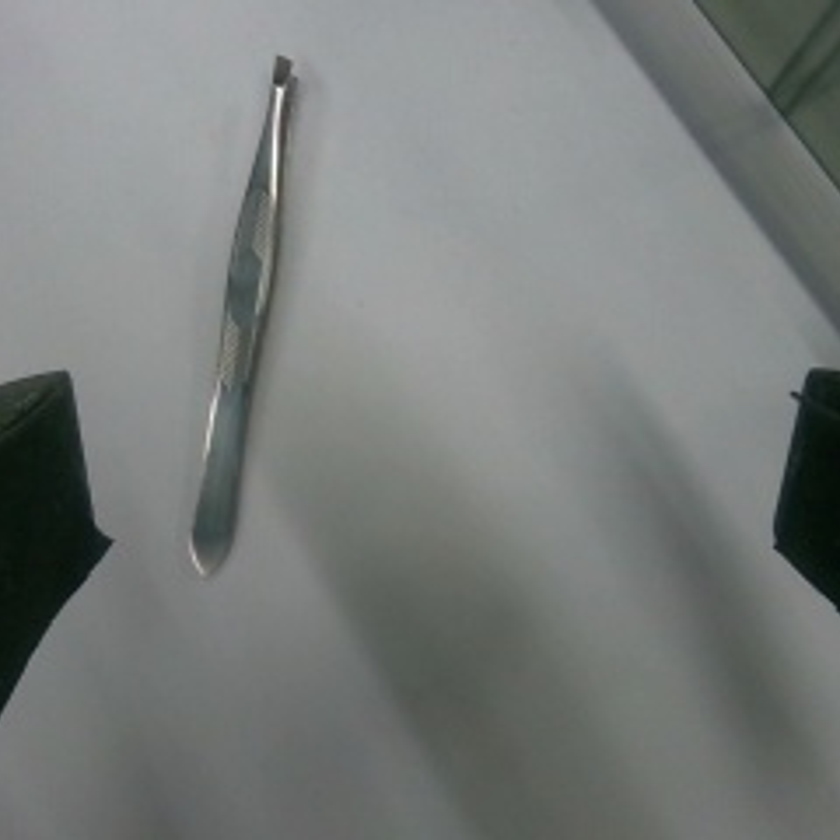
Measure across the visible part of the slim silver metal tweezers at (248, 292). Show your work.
Real size ≈ 9.3 cm
Endpoints: (208, 576), (282, 56)
Size in pixels = √((282 - 208)² + (576 - 56)²) = 525 px
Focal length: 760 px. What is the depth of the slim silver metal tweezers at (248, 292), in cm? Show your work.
Distance from the camera = focal length · real size / size in pixels = 760 · 9.3 / 525 = 13.5 cm
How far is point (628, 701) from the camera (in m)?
0.120
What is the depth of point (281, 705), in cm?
12.5
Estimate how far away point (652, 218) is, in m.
0.128
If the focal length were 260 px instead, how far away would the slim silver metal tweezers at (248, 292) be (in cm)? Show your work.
Distance from the camera = focal length · real size / size in pixels = 260 · 9.3 / 525 = 4.6 cm
